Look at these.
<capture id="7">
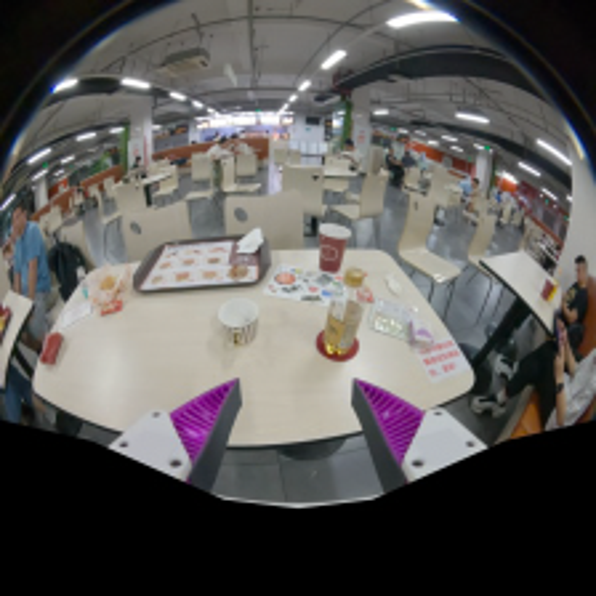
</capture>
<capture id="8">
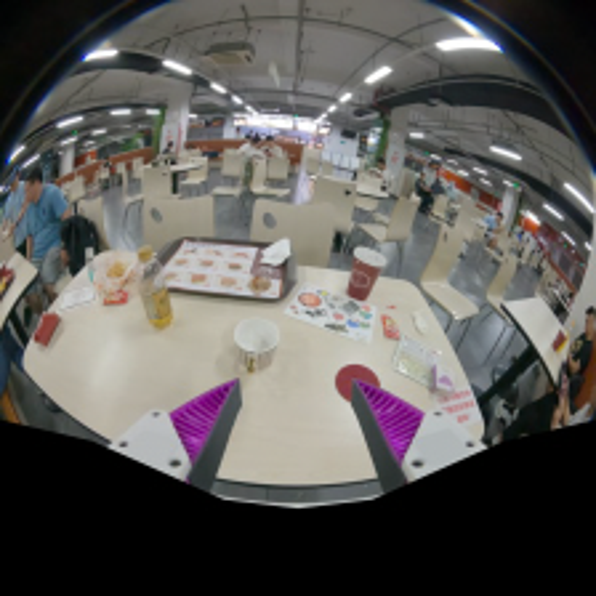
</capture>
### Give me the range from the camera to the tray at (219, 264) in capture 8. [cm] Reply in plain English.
Estimated at 65.6 cm.

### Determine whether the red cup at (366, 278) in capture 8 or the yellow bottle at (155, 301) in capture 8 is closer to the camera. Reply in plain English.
The yellow bottle is nearer.

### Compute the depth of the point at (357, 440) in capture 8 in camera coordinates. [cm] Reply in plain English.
Around 31.5 cm.

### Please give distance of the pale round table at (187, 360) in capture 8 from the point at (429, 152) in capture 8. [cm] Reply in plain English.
About 869.5 cm.

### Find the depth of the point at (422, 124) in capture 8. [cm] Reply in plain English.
Approximately 472.6 cm.

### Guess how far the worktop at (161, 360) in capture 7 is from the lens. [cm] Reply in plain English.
Roughly 39.9 cm.

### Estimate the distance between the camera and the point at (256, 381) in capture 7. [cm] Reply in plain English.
Close to 38.8 cm.

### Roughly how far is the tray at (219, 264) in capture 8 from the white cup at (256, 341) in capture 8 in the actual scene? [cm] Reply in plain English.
Just about 32.8 cm.

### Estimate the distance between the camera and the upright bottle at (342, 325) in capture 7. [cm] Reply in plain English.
Its depth is about 38.9 cm.

